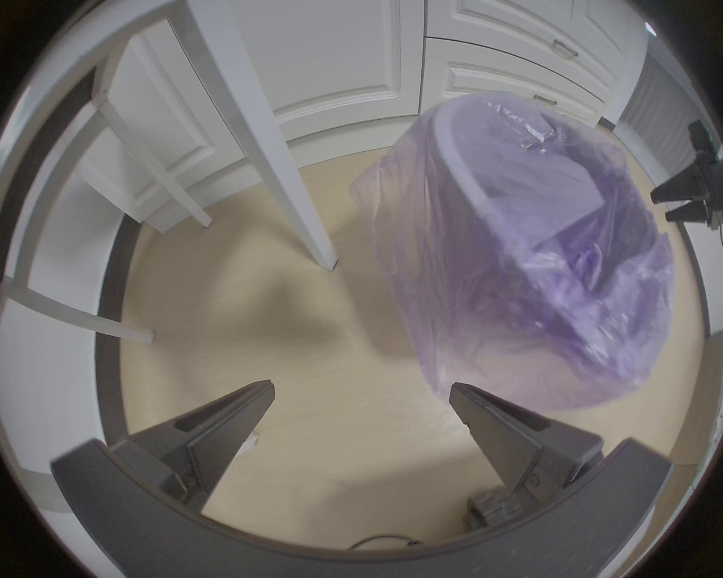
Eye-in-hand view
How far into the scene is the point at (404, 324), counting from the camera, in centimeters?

Depth: 28.8 cm.

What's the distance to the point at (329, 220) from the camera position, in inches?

Somewhere near 14.3 in.

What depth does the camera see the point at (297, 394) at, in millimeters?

271 mm, roughly.

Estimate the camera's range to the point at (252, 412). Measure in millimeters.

Depth: 71 mm.

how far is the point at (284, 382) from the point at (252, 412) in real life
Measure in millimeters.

I'd say 237 mm.

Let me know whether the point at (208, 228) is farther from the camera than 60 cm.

No

